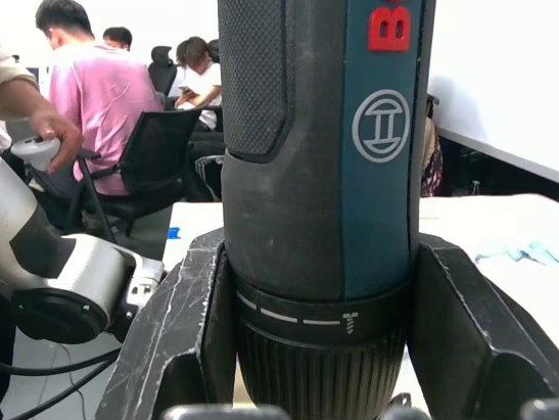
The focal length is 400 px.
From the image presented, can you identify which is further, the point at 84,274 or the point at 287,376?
the point at 84,274

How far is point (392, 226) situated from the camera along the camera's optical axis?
2.70 inches

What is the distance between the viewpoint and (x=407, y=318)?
82mm

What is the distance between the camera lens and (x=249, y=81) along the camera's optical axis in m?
0.062

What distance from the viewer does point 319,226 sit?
6.4 cm

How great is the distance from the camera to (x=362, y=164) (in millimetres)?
62

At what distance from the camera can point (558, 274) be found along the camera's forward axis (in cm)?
55.3

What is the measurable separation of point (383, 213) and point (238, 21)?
38 mm

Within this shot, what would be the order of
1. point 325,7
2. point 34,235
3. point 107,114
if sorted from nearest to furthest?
point 325,7 < point 34,235 < point 107,114

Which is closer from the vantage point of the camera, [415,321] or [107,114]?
[415,321]

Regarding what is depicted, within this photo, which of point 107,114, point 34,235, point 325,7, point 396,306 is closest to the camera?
point 325,7

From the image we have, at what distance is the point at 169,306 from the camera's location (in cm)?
6.5

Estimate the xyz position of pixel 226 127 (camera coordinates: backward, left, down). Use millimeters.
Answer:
(-69, 9, -14)

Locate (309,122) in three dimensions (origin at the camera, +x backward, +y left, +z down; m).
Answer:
(-0.060, -0.004, -0.013)

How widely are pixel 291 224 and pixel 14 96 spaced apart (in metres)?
0.677

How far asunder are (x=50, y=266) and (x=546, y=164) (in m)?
1.007

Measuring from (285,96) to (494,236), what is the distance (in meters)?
0.702

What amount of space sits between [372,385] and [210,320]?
0.040 metres

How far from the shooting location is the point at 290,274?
68 mm

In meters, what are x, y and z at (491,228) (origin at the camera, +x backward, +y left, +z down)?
(-0.694, -0.369, 0.032)

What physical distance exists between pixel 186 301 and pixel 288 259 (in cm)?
1.8

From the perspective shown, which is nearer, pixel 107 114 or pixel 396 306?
pixel 396 306

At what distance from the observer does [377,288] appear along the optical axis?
7.1 centimetres
